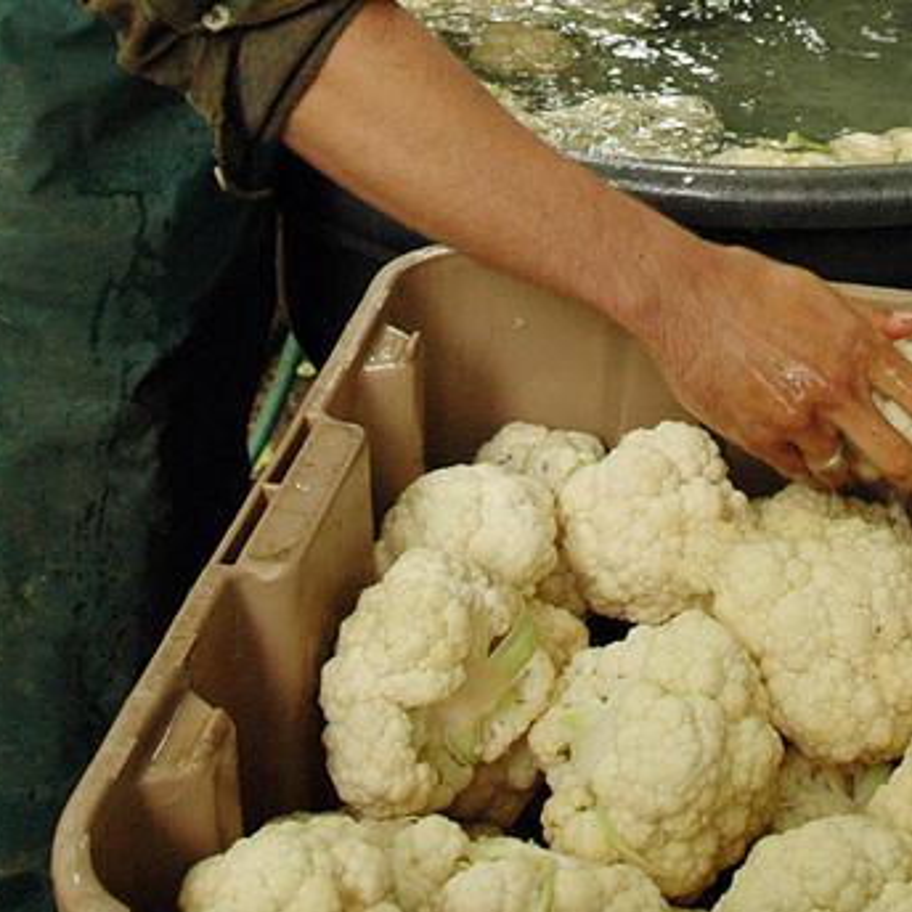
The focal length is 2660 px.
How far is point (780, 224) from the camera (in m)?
1.627
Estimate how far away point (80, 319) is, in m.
1.586
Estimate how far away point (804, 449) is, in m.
1.436
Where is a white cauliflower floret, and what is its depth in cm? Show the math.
Position in the image: (327, 884)
Edge pixels: (181, 897), (465, 862)
Size in pixels = sqrt((465 - 181)^2 + (897 - 862)^2) = 286 px
Real size: about 13.0 cm
Distance = focal length * real size / size in pixels = 2660 * 13.0 / 286 = 120.9 cm
